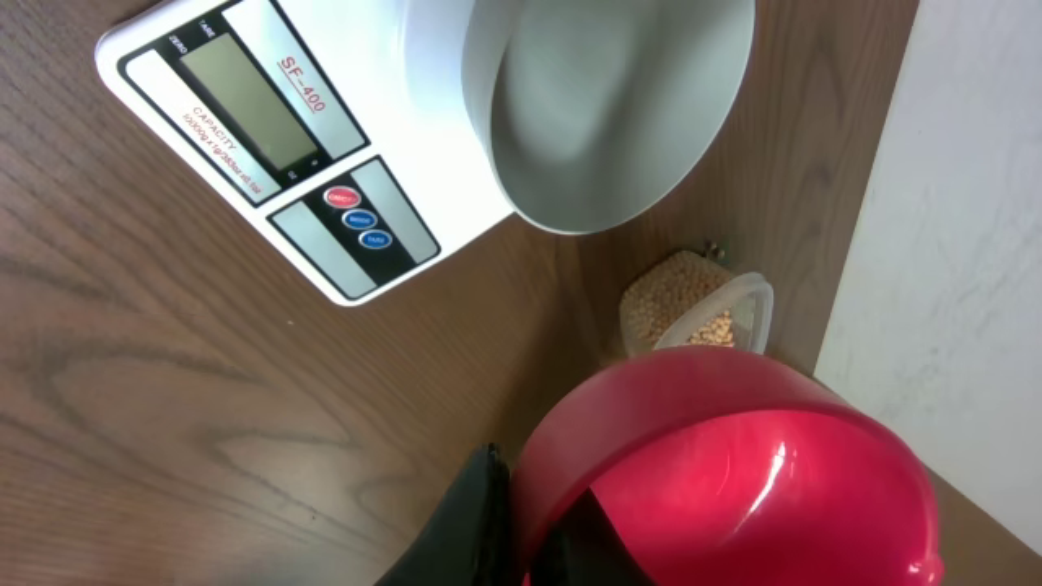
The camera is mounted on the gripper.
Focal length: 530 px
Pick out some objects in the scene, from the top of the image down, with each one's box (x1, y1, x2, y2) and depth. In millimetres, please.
1. white digital kitchen scale: [96, 0, 754, 306]; 220 mm
2. white bowl: [464, 0, 755, 234]; 246 mm
3. clear plastic container: [620, 251, 773, 355]; 393 mm

